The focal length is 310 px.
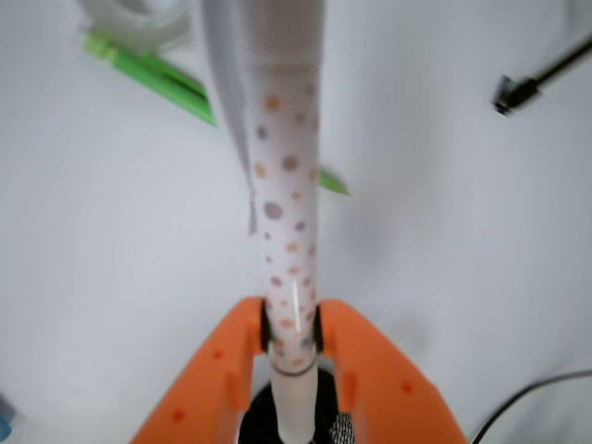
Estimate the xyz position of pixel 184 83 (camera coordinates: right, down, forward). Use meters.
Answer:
(-0.056, -0.066, 0.146)

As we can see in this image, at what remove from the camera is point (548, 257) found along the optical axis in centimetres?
35.1

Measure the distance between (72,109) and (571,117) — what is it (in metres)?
0.385

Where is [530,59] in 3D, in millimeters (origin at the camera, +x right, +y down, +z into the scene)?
(175, -132, 245)

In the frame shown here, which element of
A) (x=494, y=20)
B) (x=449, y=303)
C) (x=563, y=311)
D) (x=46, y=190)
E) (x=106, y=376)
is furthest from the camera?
(x=563, y=311)

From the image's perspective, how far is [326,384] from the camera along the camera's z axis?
0.724 ft

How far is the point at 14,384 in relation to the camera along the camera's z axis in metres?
0.150

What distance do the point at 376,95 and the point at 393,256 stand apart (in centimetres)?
11.7

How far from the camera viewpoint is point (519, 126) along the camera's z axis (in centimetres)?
26.4

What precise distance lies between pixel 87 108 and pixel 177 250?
2.96 inches

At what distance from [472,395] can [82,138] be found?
1.395 feet

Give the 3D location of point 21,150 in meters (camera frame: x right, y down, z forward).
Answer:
(-0.117, -0.032, 0.128)

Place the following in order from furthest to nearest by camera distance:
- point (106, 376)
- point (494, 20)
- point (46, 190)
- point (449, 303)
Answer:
1. point (449, 303)
2. point (494, 20)
3. point (106, 376)
4. point (46, 190)

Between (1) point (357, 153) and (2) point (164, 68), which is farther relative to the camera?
(1) point (357, 153)

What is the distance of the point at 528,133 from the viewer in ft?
0.896

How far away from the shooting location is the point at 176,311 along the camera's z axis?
0.177 meters

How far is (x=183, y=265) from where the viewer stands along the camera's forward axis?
0.564 feet

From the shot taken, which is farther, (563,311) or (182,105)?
(563,311)

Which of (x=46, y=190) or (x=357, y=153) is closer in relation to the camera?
(x=46, y=190)

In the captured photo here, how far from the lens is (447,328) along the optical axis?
0.301m

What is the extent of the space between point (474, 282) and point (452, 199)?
3.82 inches

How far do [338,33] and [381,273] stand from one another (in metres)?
0.162

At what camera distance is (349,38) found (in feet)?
0.574
